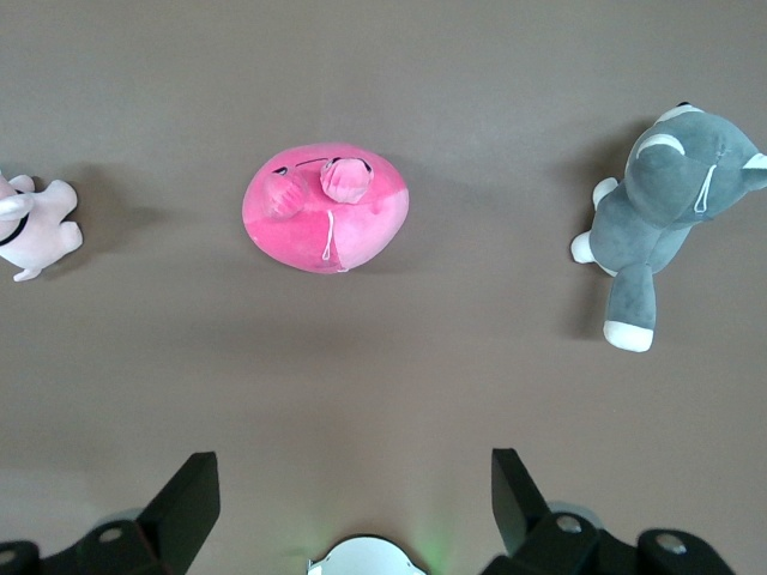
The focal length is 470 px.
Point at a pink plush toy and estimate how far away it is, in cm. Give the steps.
Location: (326, 205)
Endpoints: (251, 182), (397, 231)
Size in the image = sqrt((397 - 251)^2 + (231 - 182)^2) = 154 px
Real size ≈ 16.6 cm
Distance from the camera = focal length * real size / size in the image = 470 * 16.6 / 154 = 50.7 cm
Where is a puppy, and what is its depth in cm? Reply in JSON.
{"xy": [31, 228], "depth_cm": 56.3}
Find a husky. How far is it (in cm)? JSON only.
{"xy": [659, 216], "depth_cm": 48.4}
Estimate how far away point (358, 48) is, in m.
0.570
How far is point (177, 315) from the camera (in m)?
0.655
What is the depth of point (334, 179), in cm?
42.4
